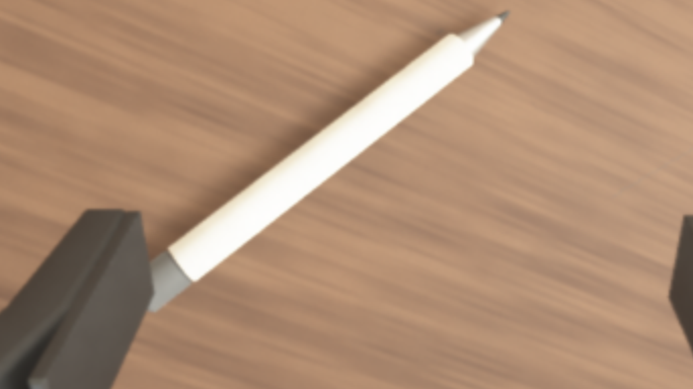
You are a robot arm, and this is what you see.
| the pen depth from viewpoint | 20.1 centimeters |
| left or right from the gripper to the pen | Left |
